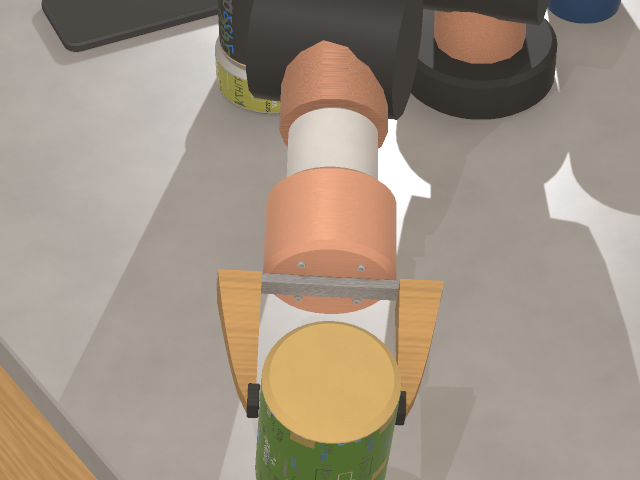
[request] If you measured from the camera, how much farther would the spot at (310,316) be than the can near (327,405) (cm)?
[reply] 24 cm
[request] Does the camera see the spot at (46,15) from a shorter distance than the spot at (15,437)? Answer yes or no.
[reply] yes
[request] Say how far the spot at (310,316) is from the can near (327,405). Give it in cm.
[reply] 25 cm
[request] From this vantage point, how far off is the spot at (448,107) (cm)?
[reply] 147 cm
